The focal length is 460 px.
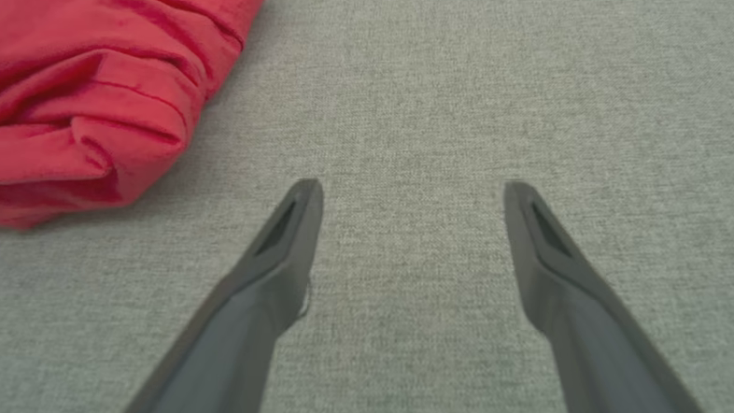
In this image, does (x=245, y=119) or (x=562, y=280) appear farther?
(x=245, y=119)

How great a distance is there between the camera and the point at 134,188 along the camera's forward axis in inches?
6.27

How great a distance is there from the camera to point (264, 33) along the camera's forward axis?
0.741 feet

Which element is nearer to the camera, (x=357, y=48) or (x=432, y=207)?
(x=432, y=207)

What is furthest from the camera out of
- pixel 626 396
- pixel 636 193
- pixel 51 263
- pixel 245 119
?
pixel 245 119

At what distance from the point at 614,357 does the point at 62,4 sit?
200 millimetres

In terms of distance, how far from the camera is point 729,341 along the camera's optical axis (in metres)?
0.116

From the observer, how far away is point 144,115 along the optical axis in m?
0.153

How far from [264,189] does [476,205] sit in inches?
2.95

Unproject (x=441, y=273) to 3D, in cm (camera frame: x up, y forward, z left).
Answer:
(-2.0, 14.0, -2.3)

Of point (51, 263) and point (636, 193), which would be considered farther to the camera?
point (51, 263)

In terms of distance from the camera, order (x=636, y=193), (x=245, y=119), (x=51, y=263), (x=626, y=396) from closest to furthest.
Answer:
(x=626, y=396), (x=636, y=193), (x=51, y=263), (x=245, y=119)

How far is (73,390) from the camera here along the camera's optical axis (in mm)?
141

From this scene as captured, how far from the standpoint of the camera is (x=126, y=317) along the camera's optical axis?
0.493 ft

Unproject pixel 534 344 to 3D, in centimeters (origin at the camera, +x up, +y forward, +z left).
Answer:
(-3.7, 12.5, -4.5)

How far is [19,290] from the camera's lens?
16.3 cm

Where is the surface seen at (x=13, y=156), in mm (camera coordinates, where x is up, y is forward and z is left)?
(16, 154, 114)

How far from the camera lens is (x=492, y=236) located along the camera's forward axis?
5.66 inches

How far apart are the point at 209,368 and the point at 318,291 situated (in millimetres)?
77

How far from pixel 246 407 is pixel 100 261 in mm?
118

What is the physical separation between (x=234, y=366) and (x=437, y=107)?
133mm

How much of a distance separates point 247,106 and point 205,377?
148mm

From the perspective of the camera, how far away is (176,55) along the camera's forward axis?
0.550 feet
